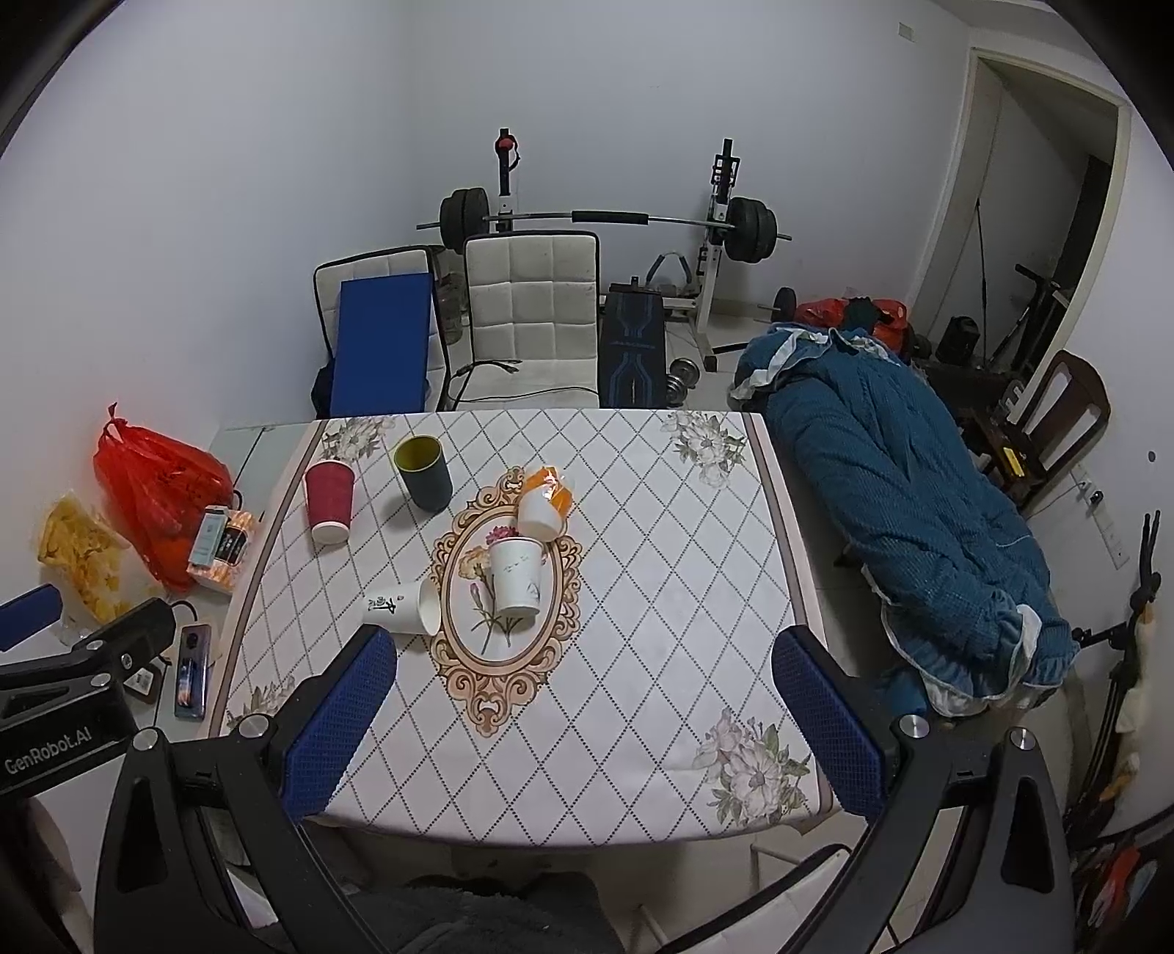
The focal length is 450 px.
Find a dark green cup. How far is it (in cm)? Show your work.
Location: (424, 472)
Edge pixels: (402, 481), (448, 468)
Span in pixels = √((448 - 402)² + (481 - 468)²) = 48 px
Physical span ≈ 6.7 cm
Distance = focal length · physical span / span in pixels = 450 · 6.7 / 48 = 62.8 cm
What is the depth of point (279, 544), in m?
0.623
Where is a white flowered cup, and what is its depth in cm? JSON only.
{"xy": [516, 574], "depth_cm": 54.1}
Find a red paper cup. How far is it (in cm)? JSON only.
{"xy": [329, 501], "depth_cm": 60.1}
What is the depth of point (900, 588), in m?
0.962
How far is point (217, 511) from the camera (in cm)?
57.0
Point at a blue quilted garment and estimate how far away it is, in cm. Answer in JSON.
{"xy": [910, 514], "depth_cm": 104.0}
